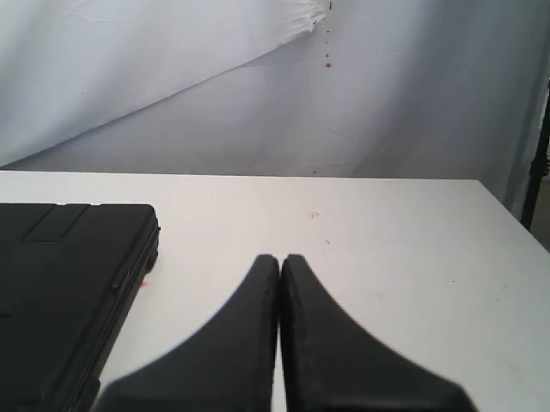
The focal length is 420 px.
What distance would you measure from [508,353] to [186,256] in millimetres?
338

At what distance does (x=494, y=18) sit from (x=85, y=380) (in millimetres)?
937

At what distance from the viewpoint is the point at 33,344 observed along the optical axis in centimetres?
29.6

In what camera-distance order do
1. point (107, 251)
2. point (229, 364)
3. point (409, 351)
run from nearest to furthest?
point (229, 364)
point (409, 351)
point (107, 251)

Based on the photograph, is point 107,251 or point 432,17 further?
point 432,17

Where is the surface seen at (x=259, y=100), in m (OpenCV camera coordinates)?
(-0.033, -0.198, 0.949)

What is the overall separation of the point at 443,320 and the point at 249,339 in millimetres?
386

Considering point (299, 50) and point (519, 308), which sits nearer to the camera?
point (519, 308)

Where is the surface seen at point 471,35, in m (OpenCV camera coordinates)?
(0.405, -0.316, 0.880)

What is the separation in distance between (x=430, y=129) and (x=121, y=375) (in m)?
0.844

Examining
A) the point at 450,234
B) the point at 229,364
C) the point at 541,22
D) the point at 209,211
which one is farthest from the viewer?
the point at 541,22

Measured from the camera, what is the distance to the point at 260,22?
2.835 feet

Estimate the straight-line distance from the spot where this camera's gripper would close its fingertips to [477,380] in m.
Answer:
0.303

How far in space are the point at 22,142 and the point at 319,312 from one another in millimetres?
1082

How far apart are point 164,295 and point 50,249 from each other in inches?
4.57

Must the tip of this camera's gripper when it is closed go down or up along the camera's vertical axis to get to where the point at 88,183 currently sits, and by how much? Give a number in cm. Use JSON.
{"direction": "up", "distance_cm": 4.3}

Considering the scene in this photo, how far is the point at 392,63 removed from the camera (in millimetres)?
914

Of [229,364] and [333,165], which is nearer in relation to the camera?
[229,364]

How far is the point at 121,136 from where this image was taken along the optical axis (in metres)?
0.978

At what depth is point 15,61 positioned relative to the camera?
0.888 metres

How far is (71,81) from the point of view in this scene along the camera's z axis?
2.985ft

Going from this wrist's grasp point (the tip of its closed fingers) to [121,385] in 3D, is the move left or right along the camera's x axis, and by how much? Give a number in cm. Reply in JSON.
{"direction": "left", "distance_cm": 2.1}

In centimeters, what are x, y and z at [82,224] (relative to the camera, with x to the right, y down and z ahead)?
(-20.2, 3.7, 44.7)

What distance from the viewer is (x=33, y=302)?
334 millimetres

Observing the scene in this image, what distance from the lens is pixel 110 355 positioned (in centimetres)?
36.3

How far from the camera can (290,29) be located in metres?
0.864

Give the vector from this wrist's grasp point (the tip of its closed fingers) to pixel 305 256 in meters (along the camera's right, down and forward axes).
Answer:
(0.035, 0.045, 0.379)
